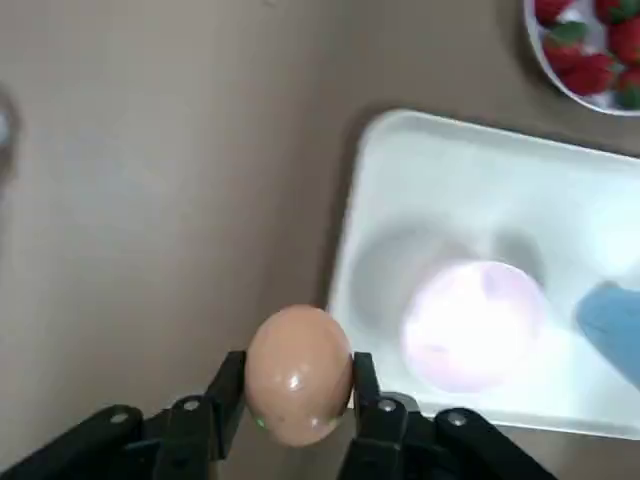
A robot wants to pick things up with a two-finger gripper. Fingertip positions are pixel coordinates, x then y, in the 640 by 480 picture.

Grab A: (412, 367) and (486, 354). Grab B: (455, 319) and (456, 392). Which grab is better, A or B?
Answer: B

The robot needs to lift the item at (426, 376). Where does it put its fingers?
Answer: [[407, 375], [474, 317]]

